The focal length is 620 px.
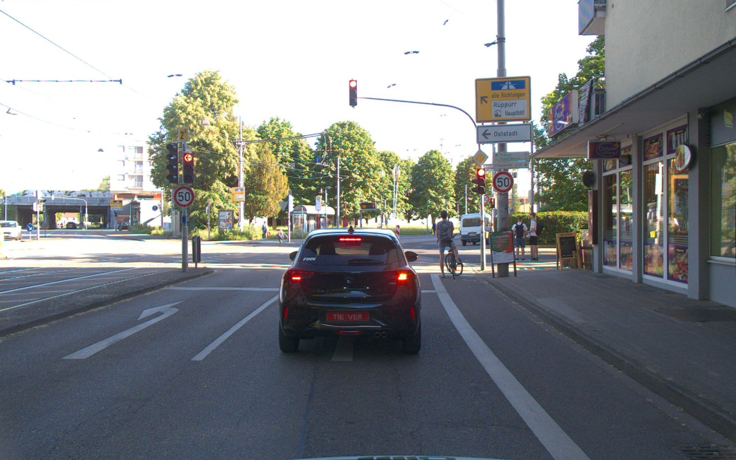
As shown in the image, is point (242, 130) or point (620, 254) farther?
point (242, 130)

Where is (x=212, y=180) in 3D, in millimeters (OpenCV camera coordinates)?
(-15588, -4195, 59836)

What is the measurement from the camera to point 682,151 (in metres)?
11.1

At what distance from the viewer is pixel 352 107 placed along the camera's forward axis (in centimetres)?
2060

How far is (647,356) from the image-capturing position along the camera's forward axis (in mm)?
6669

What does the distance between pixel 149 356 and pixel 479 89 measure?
12945 mm

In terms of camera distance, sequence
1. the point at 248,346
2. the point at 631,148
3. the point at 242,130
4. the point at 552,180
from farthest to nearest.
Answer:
the point at 242,130, the point at 552,180, the point at 631,148, the point at 248,346

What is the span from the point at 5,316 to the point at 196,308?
2950mm

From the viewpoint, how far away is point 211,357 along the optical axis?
7.02 metres

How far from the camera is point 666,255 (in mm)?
12418

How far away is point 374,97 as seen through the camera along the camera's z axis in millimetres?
20862

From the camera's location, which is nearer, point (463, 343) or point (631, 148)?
point (463, 343)

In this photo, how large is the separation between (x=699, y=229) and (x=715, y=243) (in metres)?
0.34

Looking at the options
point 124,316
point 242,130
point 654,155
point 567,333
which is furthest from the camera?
point 242,130

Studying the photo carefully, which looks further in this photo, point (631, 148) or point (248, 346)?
point (631, 148)

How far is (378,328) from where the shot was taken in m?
6.88

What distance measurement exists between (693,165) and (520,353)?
5.80m

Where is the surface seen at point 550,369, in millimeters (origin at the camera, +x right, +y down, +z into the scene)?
(1898, 1468, 6659)

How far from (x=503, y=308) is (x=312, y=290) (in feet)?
17.2

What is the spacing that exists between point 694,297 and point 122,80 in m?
15.8

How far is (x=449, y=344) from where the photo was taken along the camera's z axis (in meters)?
8.03

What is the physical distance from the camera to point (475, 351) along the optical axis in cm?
752

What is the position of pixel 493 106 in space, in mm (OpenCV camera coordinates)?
(3381, -3238, 17556)
